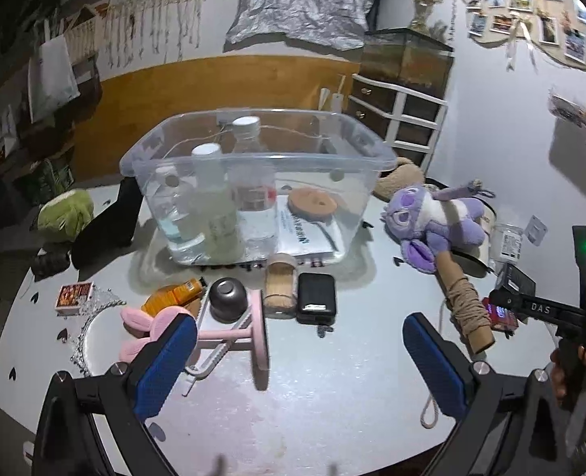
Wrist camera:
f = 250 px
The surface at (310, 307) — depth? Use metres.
0.336 m
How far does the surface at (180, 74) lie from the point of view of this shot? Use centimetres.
88.4 cm
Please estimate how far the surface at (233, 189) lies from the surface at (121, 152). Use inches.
47.4 in
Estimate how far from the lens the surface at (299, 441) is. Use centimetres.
21.4 cm
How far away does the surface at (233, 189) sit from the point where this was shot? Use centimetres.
30.4 cm
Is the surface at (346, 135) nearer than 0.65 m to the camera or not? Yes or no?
yes
